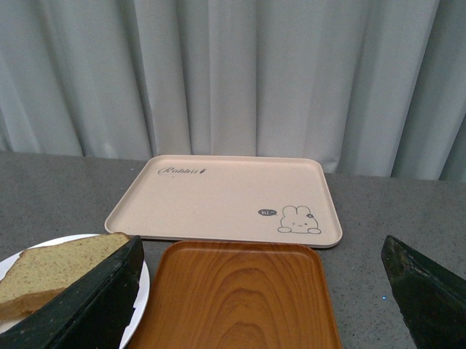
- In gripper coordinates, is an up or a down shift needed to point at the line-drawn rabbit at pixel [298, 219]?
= down
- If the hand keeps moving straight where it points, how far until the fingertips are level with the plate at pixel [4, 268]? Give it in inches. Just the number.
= 7.1
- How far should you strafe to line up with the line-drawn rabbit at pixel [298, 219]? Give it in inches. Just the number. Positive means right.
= +4.0
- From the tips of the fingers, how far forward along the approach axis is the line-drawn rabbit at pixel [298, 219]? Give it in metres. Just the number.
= 0.310
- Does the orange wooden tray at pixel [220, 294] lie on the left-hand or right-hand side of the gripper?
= left
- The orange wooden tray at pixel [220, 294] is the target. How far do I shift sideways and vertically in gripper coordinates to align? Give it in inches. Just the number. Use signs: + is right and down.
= [-1.0, +9.5]
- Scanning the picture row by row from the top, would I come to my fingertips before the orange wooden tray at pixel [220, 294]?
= yes
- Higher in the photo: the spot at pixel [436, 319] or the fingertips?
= the fingertips
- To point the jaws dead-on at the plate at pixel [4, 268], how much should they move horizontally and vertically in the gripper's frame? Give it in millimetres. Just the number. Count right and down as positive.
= [-301, +214]
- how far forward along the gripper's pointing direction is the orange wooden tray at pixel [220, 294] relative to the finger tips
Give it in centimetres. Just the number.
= 16.6
